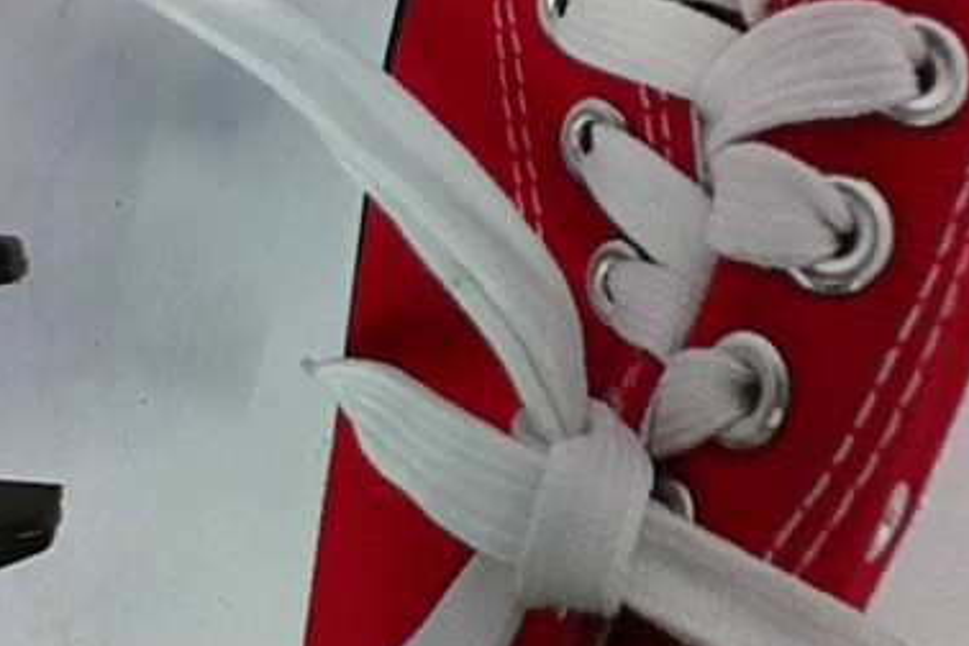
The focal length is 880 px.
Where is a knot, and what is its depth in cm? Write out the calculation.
Pixel: (598, 472)
Opposite edges: (565, 607), (612, 413)
Span in the image = √((612 - 565)² + (607 - 413)²) = 200 px
True span ≈ 1.7 cm
Depth = focal length × true span / span in the image = 880 × 1.7 / 200 = 7.5 cm
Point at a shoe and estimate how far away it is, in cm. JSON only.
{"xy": [701, 149], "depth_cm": 8.2}
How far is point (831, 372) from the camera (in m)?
0.065
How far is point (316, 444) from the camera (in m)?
0.157
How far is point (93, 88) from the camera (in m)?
0.191
